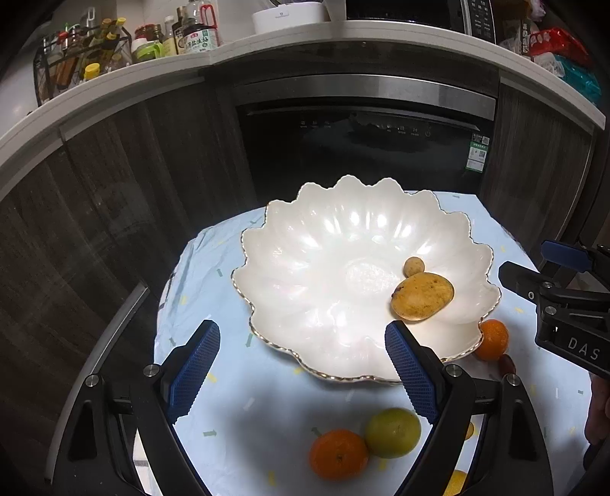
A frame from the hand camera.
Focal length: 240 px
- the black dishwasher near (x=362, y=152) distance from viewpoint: 466 mm
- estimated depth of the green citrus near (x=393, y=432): 127 mm
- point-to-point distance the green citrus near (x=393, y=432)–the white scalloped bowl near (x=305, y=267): 212 mm
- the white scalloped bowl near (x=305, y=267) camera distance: 293 mm
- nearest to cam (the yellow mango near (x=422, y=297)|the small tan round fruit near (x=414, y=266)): The yellow mango
